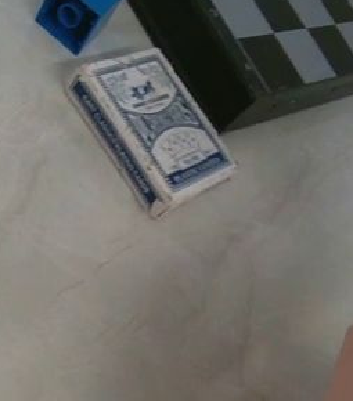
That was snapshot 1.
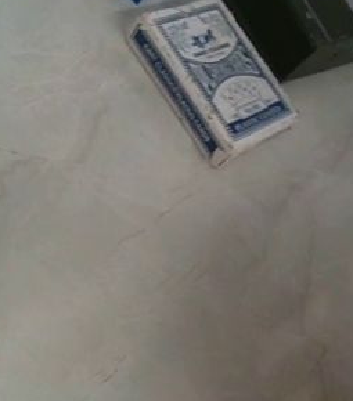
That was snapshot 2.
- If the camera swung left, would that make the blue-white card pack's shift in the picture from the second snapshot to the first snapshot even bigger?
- No.
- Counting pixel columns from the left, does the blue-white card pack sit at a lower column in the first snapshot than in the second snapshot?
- Yes.
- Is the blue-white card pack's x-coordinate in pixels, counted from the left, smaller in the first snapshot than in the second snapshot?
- Yes.
